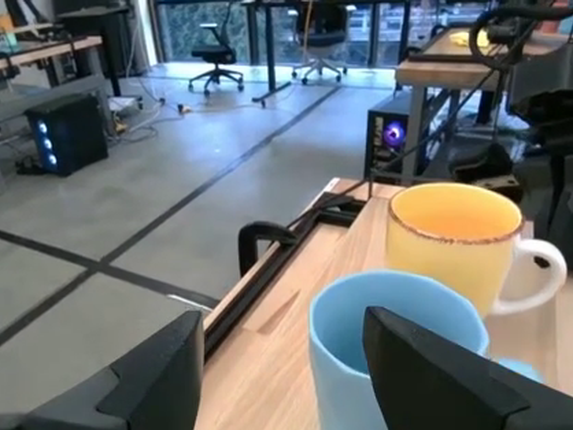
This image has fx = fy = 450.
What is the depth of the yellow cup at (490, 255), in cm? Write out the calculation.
Real size ≈ 12.7 cm
Opposite edges: (389, 202), (557, 290)
Size in the image = √((557 − 389)² + (290 − 202)²) = 190 px
Distance from the camera = focal length × real size / size in the image = 450 × 12.7 / 190 = 30.1 cm
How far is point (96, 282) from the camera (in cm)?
213.7
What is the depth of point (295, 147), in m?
3.483
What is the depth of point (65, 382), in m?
1.617
